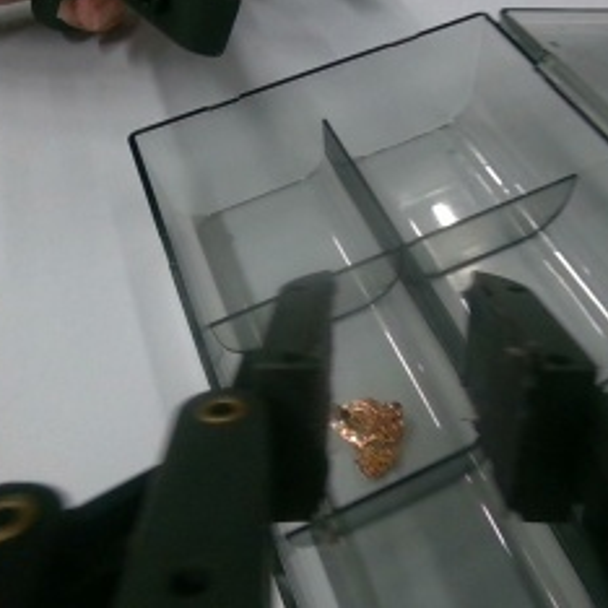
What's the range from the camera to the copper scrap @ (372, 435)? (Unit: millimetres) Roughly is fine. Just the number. 156
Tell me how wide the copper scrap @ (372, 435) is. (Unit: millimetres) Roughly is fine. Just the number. 17
